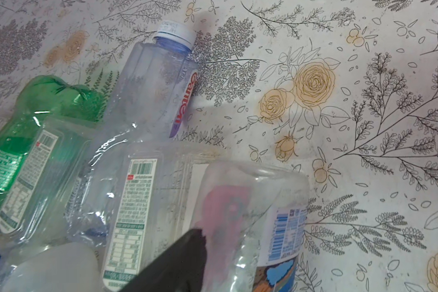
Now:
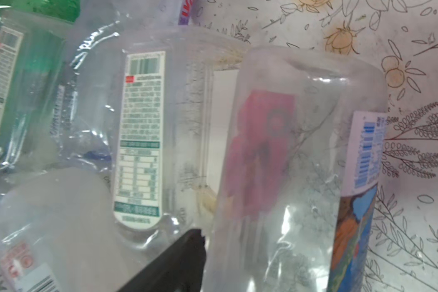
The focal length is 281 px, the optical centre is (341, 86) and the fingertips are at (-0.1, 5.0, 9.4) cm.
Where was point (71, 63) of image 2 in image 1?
[89, 161]
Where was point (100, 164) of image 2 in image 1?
[96, 240]
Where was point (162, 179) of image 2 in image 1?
[142, 253]
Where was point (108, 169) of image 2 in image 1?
[102, 244]
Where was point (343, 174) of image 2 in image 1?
[259, 250]
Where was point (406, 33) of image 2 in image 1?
[329, 142]
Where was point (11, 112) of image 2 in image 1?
[37, 197]
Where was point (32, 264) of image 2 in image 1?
out of view
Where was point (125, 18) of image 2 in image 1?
[133, 128]
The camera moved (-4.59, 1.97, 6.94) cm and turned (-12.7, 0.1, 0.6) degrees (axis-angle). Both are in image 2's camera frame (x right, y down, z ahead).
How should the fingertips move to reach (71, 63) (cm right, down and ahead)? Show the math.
Same point in image 1: (89, 161)
Lens distortion: small, but non-square pixels can throw off triangulation
Estimated depth ≈ 16.1 cm
Right of the camera = (x − centre x) × depth ÷ focal length = (71 − 341) × 16.1 ÷ 281 = -15.5 cm
Down from the camera = (y − centre y) × depth ÷ focal length = (63 − 86) × 16.1 ÷ 281 = -1.3 cm
Offset = (right, down, depth) − fingertips = (-15.5, -1.3, 16.1) − (-0.1, 5.0, 9.4) = (-15.4, -6.3, 6.7) cm
Is that point where the fingertips would close? no
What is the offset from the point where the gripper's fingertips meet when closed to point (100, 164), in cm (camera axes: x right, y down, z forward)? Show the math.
Same point in image 1: (96, 240)
Lens distortion: small, but non-square pixels can throw off triangulation
Estimated depth ≈ 16.6 cm
Right of the camera ≈ -14.3 cm
Down from the camera ≈ 4.3 cm
Offset = (right, down, depth) − fingertips = (-14.3, 4.3, 16.6) − (-0.1, 5.0, 9.4) = (-14.2, -0.7, 7.2) cm
Is that point where the fingertips would close? no
